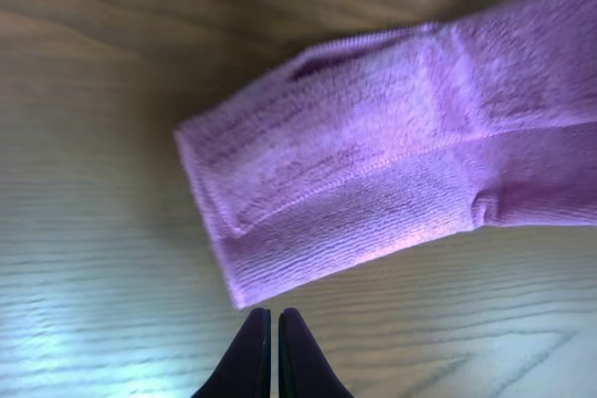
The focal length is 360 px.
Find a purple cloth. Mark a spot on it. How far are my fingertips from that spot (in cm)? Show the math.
Where the fingertips would meet: pixel (268, 326), depth ≈ 9.5 cm
Purple cloth: pixel (432, 131), depth ≈ 20.0 cm
Forward = object depth - fingertip depth = 20.0 - 9.5 = 10.5 cm
Right of the fingertips ≈ 9.1 cm
Down from the fingertips ≈ -7.2 cm
Straight-line distance = √(forward² + right² + down²) = √(10.5² + 9.1² + (-7.2)²) = 15.6 cm
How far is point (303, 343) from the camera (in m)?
0.072
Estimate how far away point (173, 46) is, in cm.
16.5
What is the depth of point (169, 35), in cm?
16.5
